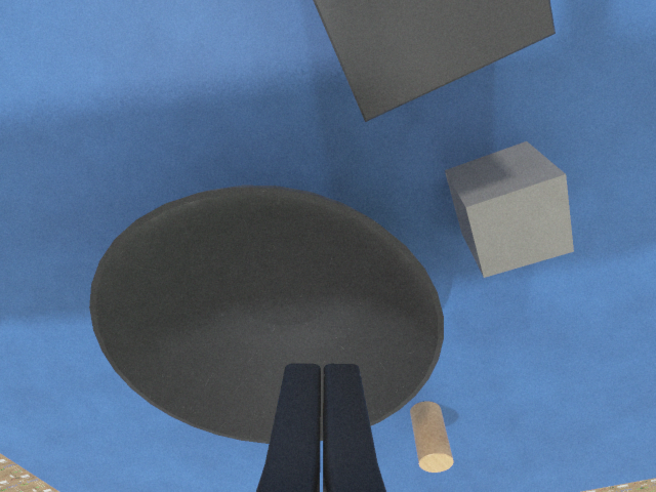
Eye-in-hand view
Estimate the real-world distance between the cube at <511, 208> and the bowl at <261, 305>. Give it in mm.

167 millimetres

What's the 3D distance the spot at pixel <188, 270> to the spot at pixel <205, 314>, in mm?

38 millimetres

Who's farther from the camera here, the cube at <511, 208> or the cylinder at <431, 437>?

the cylinder

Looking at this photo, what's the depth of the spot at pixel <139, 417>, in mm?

355 millimetres

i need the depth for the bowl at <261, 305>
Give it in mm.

277 millimetres

